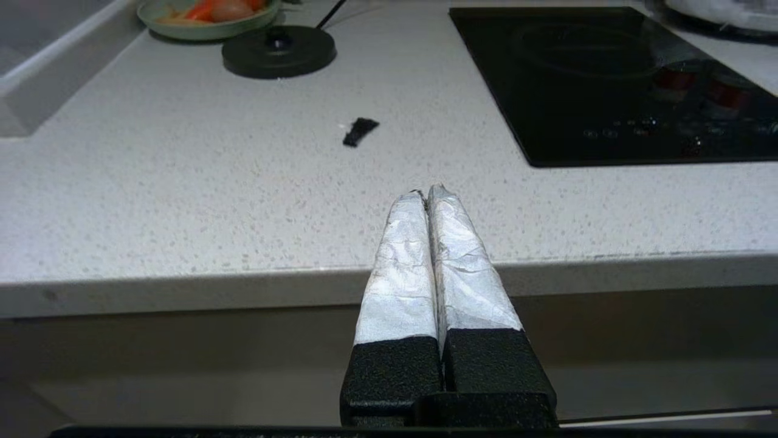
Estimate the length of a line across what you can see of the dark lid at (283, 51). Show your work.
Actual size ≈ 13.4 cm
Endpoints: (222, 56), (334, 47)
Size in the image = √((334 - 222)² + (56 - 47)²) = 112 px
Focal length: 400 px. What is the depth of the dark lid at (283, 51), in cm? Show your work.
Depth = focal length · actual size / size in the image = 400 · 13.4 / 112 = 47.9 cm
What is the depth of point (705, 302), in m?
0.325
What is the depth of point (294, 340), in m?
0.342
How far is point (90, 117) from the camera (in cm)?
39.0
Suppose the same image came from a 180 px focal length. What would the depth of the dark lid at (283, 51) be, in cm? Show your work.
Depth = focal length · actual size / size in the image = 180 · 13.4 / 112 = 21.5 cm
